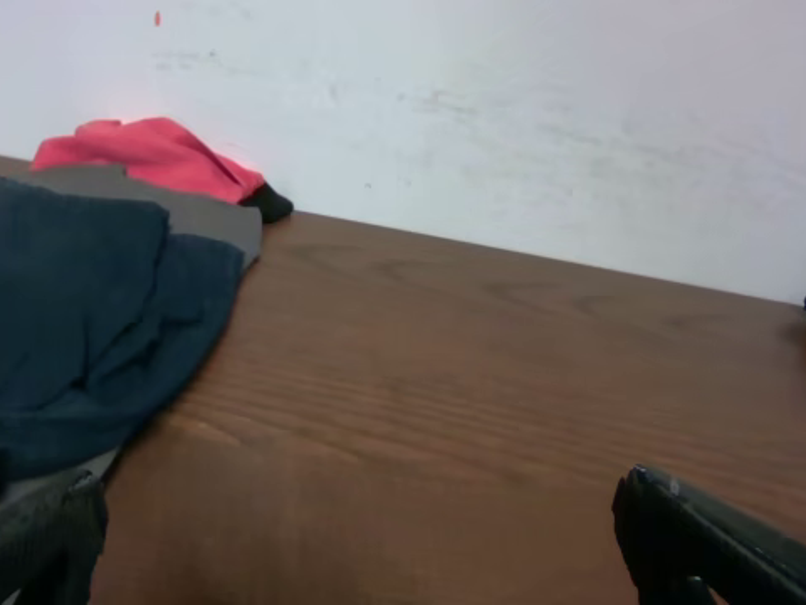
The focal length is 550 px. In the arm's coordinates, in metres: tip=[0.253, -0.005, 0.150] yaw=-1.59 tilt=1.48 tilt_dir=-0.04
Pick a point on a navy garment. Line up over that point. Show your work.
Navy garment: at (24, 311)
Where the gripper would land: below the image
Gap right in the image: about -0.170 m
Gap up in the image: about 0.198 m
Image right, in the arm's axes = (cos(yaw), sin(yaw)) = (cos(-1.59), sin(-1.59)) = (-0.019, -1.000)
Image up, in the arm's axes = (-sin(yaw), cos(yaw)) = (1.000, -0.019)
Move = gap right * image right + gap up * image up = -0.170 * (-0.019, -1.000) + 0.198 * (1.000, -0.019) = (0.201, 0.166) m
Goal = tip + move = (0.253, -0.005) + (0.201, 0.166) = (0.454, 0.161) m
Length of the move = sqrt(0.201^2 + 0.166^2) = 0.261 m
Lined up before the move (within 0.02 m)? 0.261 >= 0.02, so no
